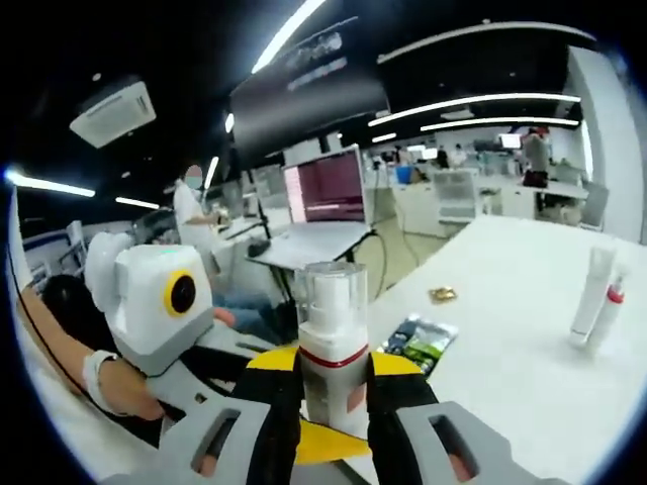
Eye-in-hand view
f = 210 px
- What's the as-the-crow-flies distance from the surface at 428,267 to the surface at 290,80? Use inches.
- Close to 28.3 inches.
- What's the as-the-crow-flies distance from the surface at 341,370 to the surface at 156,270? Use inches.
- Close to 4.1 inches.
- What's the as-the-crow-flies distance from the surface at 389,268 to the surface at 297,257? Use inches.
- Close to 71.8 inches.
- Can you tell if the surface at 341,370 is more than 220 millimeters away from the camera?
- No
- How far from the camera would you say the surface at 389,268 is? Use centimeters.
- Approximately 225.5 centimeters.
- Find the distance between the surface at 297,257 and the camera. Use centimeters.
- Its depth is about 56.6 centimeters.
